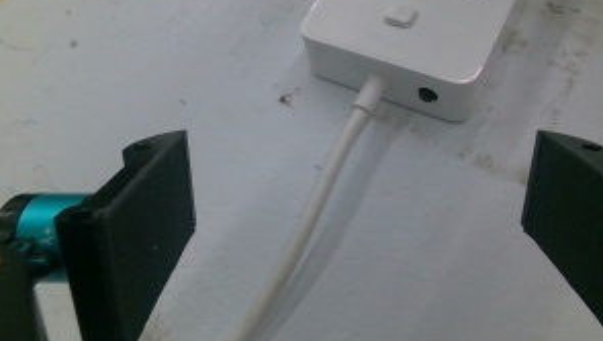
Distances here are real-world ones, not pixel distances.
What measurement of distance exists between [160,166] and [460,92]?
13.6cm

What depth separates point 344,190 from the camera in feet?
0.65

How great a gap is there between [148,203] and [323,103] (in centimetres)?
14.9

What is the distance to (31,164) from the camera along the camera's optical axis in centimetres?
24.7

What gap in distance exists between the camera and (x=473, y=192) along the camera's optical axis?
185 mm

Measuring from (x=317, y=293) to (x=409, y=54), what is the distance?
0.11m

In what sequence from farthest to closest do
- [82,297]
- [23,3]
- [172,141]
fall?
[23,3], [172,141], [82,297]

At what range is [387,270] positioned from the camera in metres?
0.18

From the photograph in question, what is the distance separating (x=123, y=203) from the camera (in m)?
0.07

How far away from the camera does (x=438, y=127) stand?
0.20m

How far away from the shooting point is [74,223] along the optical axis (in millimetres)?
70

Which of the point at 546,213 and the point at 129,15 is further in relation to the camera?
the point at 129,15

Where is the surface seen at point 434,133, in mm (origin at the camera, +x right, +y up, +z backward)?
(61, 17, -201)

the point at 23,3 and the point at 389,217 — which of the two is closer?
the point at 389,217

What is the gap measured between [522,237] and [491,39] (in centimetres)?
8.3

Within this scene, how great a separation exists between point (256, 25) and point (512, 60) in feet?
0.46

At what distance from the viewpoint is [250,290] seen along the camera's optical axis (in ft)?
0.62

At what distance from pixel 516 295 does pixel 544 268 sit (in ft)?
0.05

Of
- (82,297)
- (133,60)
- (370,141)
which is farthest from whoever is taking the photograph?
(133,60)

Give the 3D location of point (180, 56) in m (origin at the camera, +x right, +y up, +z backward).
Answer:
(-0.070, 0.067, -0.259)

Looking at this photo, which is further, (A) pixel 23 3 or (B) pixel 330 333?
(A) pixel 23 3

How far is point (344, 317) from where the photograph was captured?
0.17 metres

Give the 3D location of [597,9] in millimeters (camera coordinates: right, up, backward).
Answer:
(148, 81, -211)
